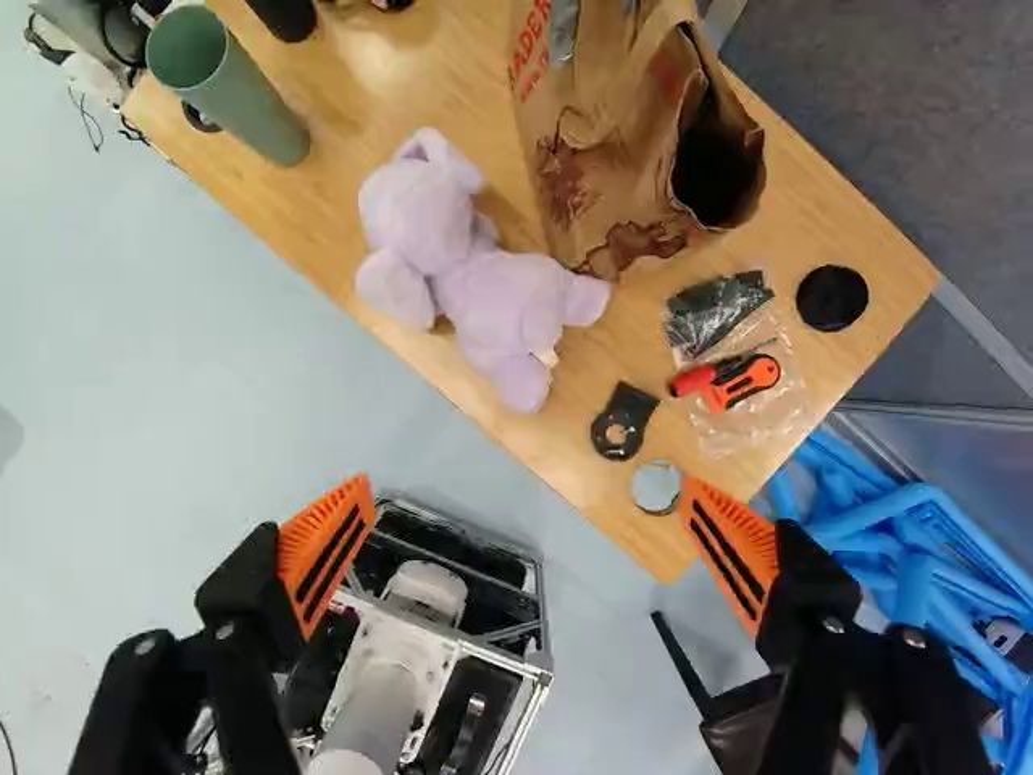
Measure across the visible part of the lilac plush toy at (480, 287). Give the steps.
Physical span ≈ 26.4 cm
Opposite edges: (363, 182), (554, 353)
Span in the image = √((554 − 363)² + (353 − 182)²) = 256 px
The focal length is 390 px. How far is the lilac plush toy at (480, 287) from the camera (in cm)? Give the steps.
Distance from the camera = focal length × physical span / span in the image = 390 × 26.4 / 256 = 40.2 cm
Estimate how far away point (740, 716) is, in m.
0.89
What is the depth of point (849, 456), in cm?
117.7
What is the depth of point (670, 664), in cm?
134.9
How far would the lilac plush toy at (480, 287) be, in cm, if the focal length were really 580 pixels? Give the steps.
Distance from the camera = focal length × physical span / span in the image = 580 × 26.4 / 256 = 59.8 cm
